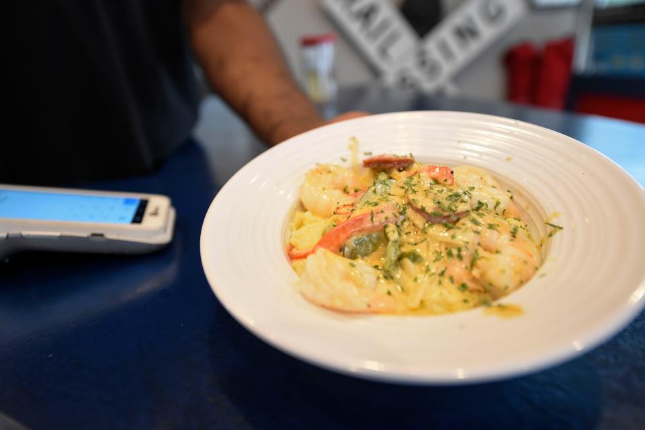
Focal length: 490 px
(1) How much distance separates the camera from the shrimp and grits dish?
Solution: Around 31.8 cm.
(2) Using depth, how far is the spot at pixel <484, 165> from the shrimp and grits dish at <408, 237>?
Solution: It comes to 10.2 cm.
(3) Could you tell me how far apart the spot at pixel <274, 166> and the spot at pixel <90, 315> really are?
Solution: It's about 17.0 cm.
(4) How far away does the spot at pixel <274, 166> sit from the point where this was shot?
Solution: Somewhere near 37.9 cm.
(5) How far is the spot at pixel <295, 171> from where the picture was taken?
Solution: Depth: 38.5 cm.
(6) How far from the camera would you say the spot at pixel <90, 315> is?
Solution: The camera is 34.3 cm from the spot at pixel <90, 315>.
(7) What depth would a depth sensor at the camera report for the spot at pixel <484, 165>?
Solution: 37.2 cm.
